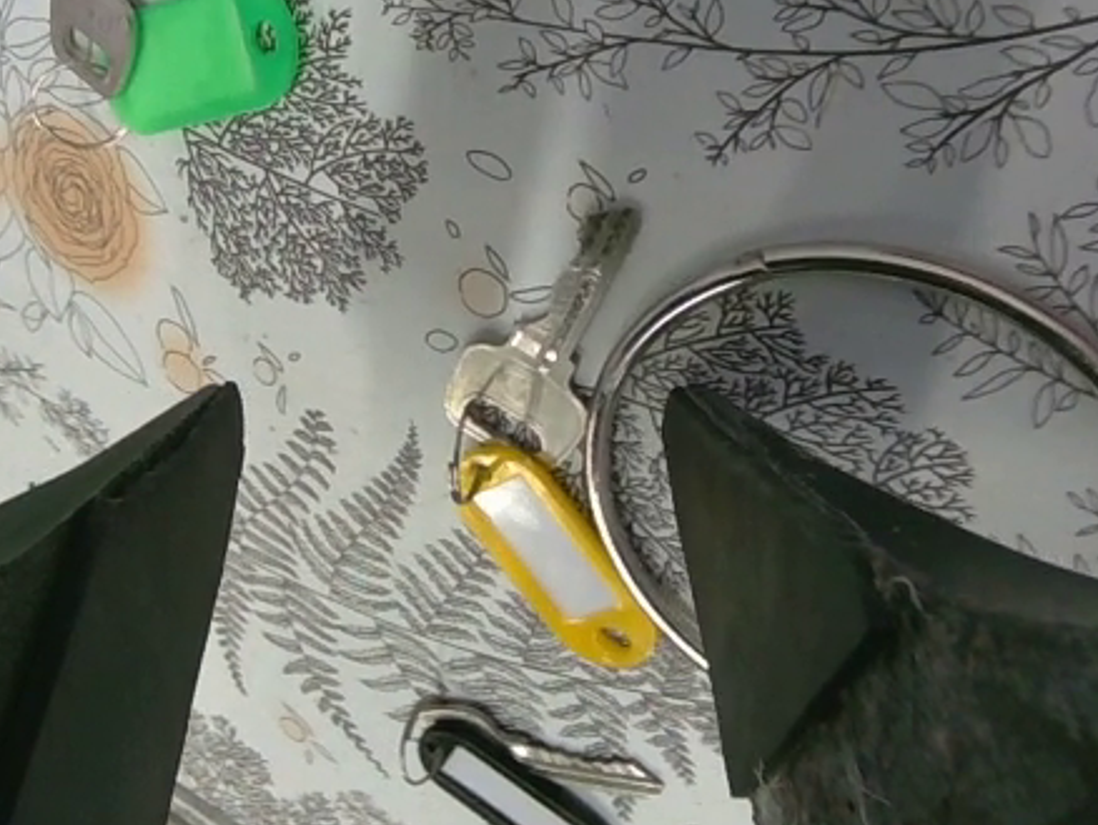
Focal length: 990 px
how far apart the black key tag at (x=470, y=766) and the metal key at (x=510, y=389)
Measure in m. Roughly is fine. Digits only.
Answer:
0.09
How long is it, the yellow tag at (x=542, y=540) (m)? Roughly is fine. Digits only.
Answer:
0.05
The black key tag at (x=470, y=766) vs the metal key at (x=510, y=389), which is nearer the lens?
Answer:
metal key
